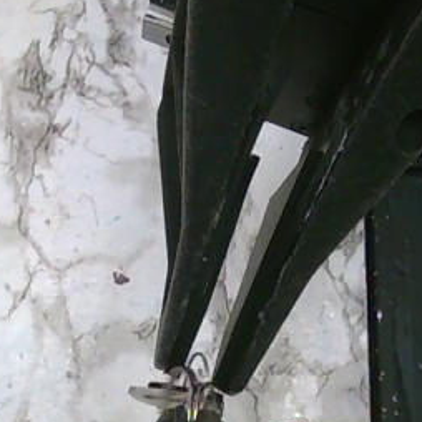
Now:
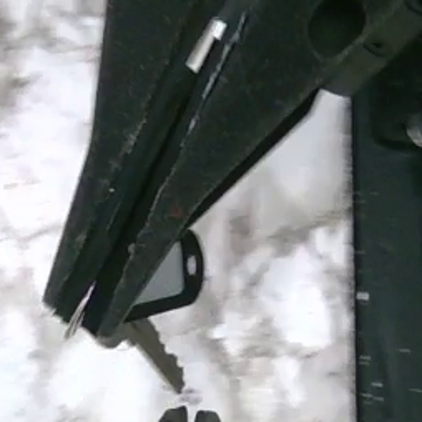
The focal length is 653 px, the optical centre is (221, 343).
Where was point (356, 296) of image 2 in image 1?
[370, 315]
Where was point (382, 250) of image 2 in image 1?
[398, 270]
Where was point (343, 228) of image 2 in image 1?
[357, 250]
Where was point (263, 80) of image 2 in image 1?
moved
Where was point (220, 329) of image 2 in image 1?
hidden
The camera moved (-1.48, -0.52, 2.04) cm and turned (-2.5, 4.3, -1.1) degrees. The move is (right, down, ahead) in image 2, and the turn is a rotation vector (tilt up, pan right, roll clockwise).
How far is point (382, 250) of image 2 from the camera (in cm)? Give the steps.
Match in image 1: (398, 270)
Lens distortion: small
With the camera's turn undone = (398, 270) rotated by (2.5, -4.3, 1.1) degrees = (349, 245)
Parallax in x = 349 - 382 = -33 px
Pixels from centre = 349 - 221 = 128 px
Depth = (focal length * move right - pixels from centre * move ahead) / parallax = (653 * (-1.48) - 128 * 2.04) / (-33) = (-966.44 - 261.12) / (-33) = -1227.56 / (-33) = 37.2 cm
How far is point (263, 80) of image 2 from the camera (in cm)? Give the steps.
Match in image 1: it moved, so can't triangulate
Depth by eye: about 10.2 cm
